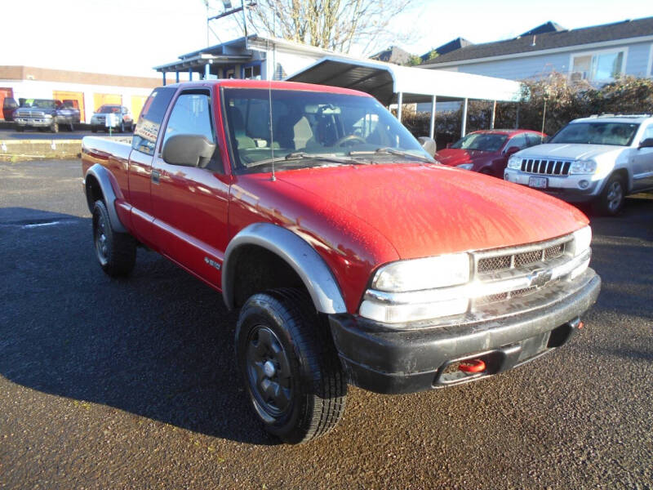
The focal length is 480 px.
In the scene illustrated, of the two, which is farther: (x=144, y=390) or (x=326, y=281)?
(x=144, y=390)

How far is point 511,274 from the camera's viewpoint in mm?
2322

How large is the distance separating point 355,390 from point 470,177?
1573 mm

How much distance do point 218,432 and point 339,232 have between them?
1348 mm

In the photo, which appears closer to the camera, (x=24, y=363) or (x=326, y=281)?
(x=326, y=281)

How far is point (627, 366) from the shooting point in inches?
134

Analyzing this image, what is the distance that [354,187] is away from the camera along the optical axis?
2637 mm

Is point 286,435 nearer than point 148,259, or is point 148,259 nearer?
point 286,435

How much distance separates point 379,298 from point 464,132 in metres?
15.1

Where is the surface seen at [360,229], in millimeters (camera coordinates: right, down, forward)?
(150, -67, 2154)

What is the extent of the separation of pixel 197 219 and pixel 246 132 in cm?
68

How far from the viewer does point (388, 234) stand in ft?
7.02

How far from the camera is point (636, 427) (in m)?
2.72

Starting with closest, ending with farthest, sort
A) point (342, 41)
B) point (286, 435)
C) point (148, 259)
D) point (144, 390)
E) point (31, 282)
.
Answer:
point (286, 435), point (144, 390), point (31, 282), point (148, 259), point (342, 41)

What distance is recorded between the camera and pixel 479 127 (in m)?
18.8

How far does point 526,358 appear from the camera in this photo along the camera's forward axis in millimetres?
2385

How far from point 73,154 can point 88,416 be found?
1804 cm

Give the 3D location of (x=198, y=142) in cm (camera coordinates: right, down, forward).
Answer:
(-78, -63, 297)

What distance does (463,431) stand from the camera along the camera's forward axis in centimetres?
270

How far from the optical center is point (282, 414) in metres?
2.50

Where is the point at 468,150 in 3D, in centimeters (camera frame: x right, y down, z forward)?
(318, -211, 1084)

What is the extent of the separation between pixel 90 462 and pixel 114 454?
11 cm

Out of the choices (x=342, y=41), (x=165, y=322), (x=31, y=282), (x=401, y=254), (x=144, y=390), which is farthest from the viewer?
(x=342, y=41)
